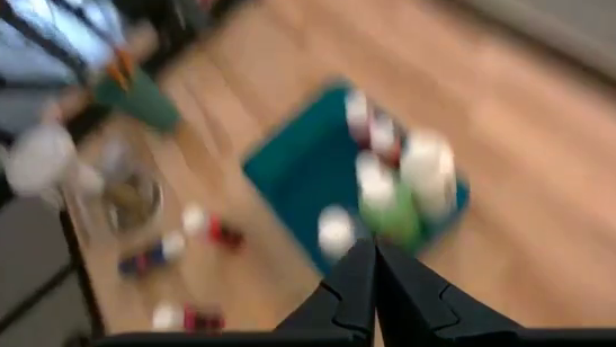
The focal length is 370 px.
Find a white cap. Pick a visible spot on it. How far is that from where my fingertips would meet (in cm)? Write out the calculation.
Where the fingertips would meet: at (381, 257), depth ≈ 10.9 cm
White cap: at (169, 316), depth ≈ 40.8 cm
Forward = object depth − fingertip depth = 40.8 − 10.9 = 29.9 cm
Right of the fingertips ≈ -20.9 cm
Down from the fingertips ≈ 11.8 cm
Distance = √(forward² + right² + down²) = √(29.9² + (-20.9)² + 11.8²) = 38.3 cm
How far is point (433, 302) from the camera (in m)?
0.068
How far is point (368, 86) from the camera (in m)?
0.569
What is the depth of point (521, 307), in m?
0.391
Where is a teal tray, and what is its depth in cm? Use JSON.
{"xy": [298, 169], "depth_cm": 54.7}
